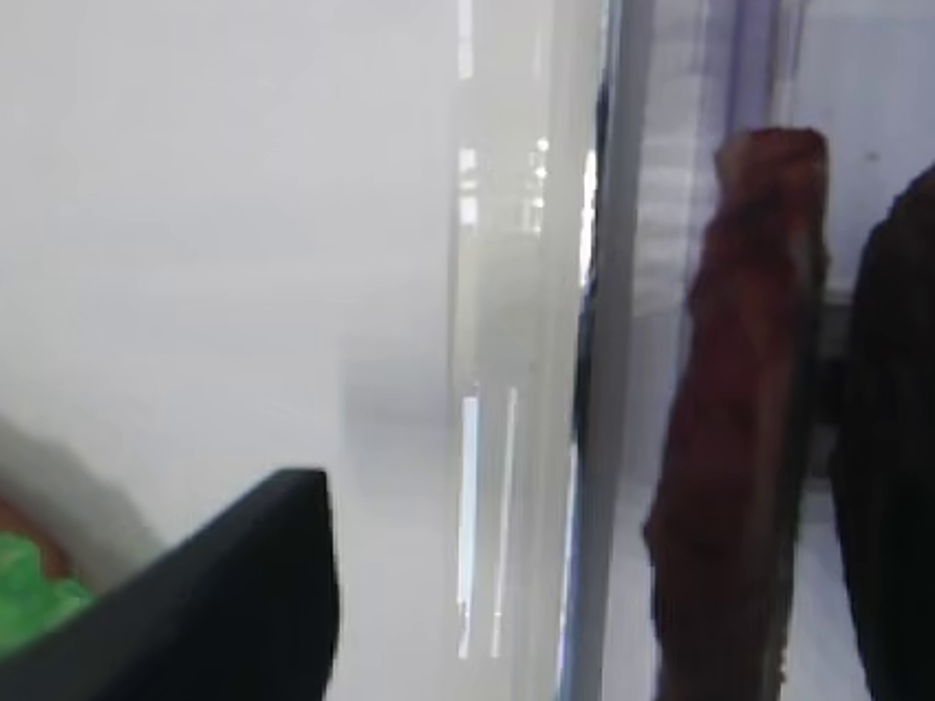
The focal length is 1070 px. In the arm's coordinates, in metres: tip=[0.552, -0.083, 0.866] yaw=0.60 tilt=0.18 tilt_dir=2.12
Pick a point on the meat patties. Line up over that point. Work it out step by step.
Meat patties: at (909, 481)
Going straight down, the gripper lands at: (605, 367)
Offset right in the image: about 0.032 m
Offset up in the image: about 0.010 m, after correcting for the viewing angle (in raw pixels, the point is below the landing spot)
Image right, in the arm's axes = (cos(yaw), sin(yaw)) = (cos(0.60), sin(0.60)) = (0.825, 0.565)
Image up, in the arm's axes = (-sin(yaw), cos(yaw)) = (-0.565, 0.825)
Move = offset right * image right + offset up * image up = 0.032 * (0.825, 0.565) + 0.010 * (-0.565, 0.825) = (0.021, 0.026) m
Target = tip + move = (0.552, -0.083) + (0.021, 0.026) = (0.573, -0.057) m
Length of the move = sqrt(0.021^2 + 0.026^2) = 0.033 m
Already lined up (within 0.02 m)? 0.033 >= 0.02, so no
